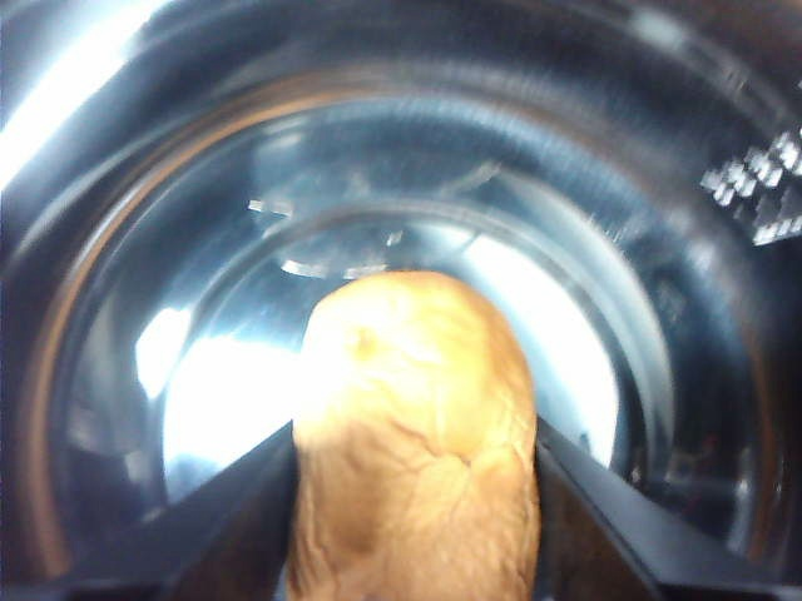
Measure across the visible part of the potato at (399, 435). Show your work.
Actual size ≈ 4.4 cm
Opposite edges: (293, 435), (535, 435)
Size in pixels = 535 - 293 = 242 px
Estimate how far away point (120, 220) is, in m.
0.127
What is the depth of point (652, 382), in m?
0.144
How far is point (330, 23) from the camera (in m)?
0.109
